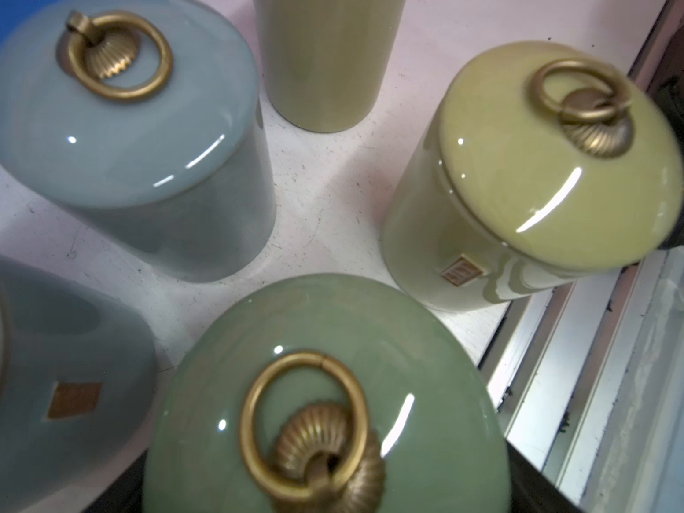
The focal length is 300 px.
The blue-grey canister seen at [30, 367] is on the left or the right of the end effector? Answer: left
